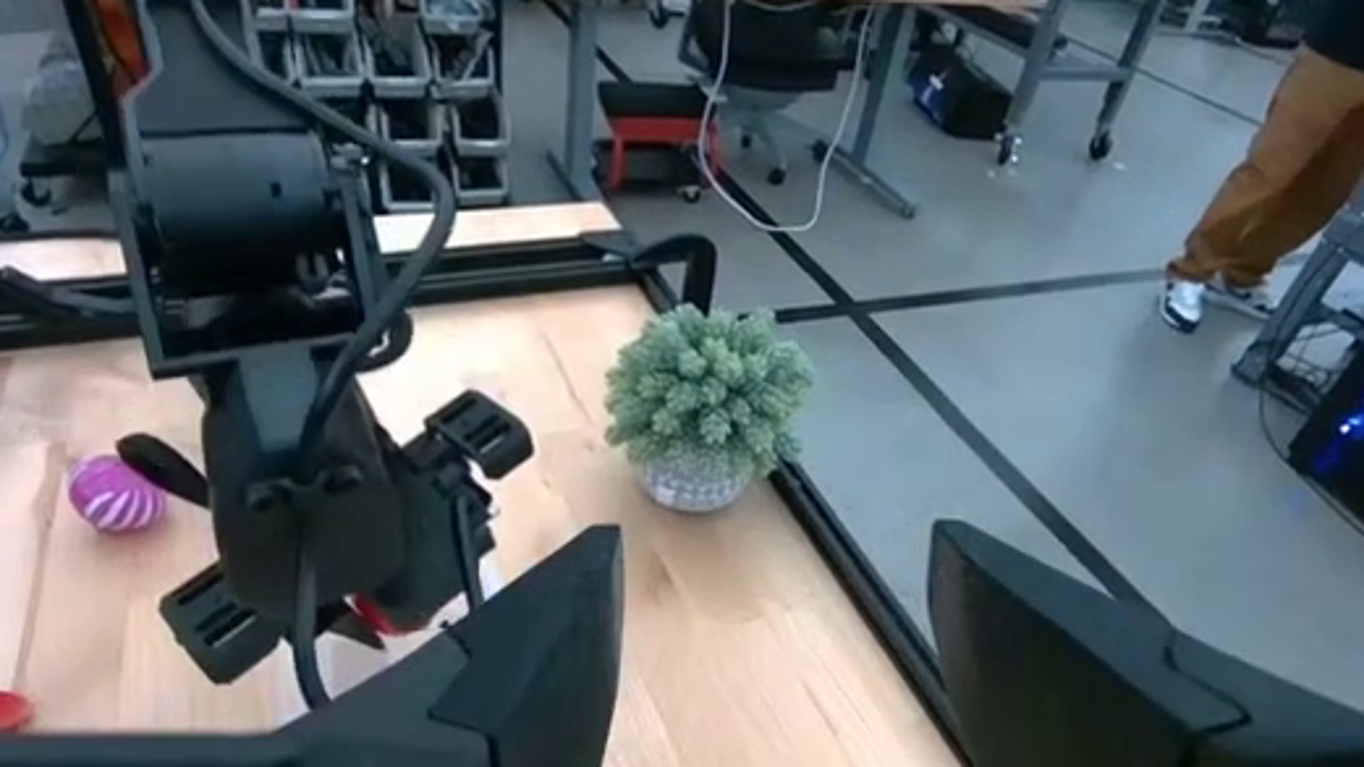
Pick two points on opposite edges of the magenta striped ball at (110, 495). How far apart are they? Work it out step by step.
Actual size: about 5.7 cm
Edges: (74, 467), (148, 525)
Apparent size = sqrt((148 - 74)^2 + (525 - 467)^2) = 94 px
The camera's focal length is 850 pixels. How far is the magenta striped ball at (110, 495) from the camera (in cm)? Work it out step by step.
Depth = focal length * actual size / apparent size = 850 * 5.7 / 94 = 51.5 cm
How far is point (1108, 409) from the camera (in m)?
2.322
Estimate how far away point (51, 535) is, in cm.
54.2
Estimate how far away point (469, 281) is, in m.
0.812
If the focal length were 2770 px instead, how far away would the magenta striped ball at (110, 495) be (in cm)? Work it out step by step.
Depth = focal length * actual size / apparent size = 2770 * 5.7 / 94 = 168.0 cm
